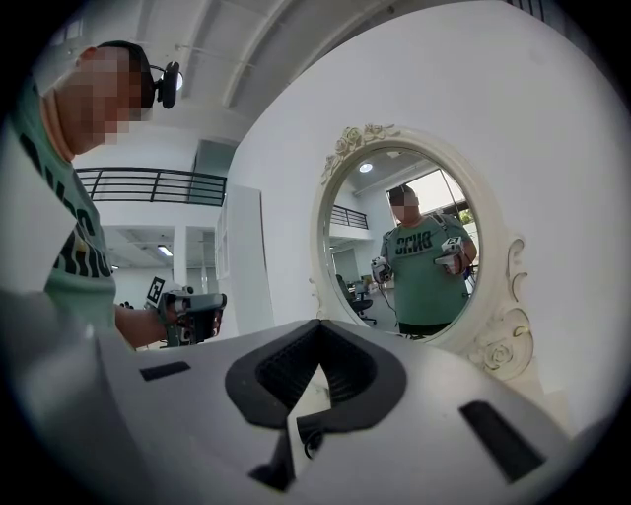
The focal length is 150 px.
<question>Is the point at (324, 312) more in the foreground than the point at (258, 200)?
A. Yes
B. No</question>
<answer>A</answer>
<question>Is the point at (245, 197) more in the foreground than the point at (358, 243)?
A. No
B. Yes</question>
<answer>A</answer>
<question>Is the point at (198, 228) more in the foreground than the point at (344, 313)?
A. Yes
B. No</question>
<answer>B</answer>
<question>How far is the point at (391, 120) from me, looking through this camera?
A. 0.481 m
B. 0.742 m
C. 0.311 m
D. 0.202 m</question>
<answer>C</answer>
